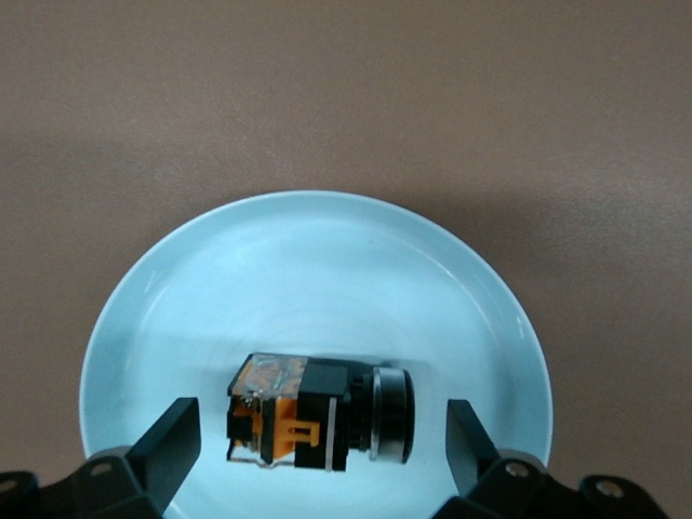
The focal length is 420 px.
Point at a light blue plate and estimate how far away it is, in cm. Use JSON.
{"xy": [308, 273], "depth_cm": 16.8}
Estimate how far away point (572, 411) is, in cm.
18.1
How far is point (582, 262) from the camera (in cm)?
17.1
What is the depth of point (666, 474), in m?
0.184
